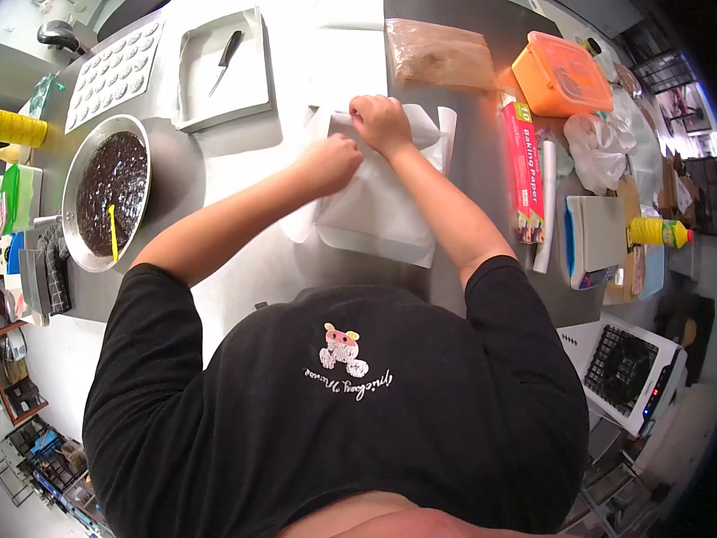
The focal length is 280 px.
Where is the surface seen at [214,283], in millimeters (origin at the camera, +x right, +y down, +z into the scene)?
(-274, 27, 476)

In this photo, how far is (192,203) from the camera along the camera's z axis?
48.0 cm

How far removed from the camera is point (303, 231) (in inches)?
17.01

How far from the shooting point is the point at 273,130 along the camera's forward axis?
51.8 cm

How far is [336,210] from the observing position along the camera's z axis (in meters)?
0.439

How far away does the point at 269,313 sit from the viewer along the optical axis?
23.2 centimetres

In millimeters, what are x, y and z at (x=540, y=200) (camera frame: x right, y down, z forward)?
(402, -147, 489)

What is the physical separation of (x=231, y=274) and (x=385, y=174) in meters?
0.338

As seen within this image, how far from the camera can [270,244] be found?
50.1cm

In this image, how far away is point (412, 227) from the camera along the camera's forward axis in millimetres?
445

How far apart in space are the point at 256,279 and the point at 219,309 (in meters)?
0.097

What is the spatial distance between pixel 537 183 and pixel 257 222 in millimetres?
554

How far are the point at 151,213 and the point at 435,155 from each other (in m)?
0.582

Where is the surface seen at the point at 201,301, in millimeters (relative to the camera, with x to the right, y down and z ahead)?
(-303, 64, 471)

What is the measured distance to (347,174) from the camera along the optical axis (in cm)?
34.9

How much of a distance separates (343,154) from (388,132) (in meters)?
0.094

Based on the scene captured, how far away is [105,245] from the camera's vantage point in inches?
16.53
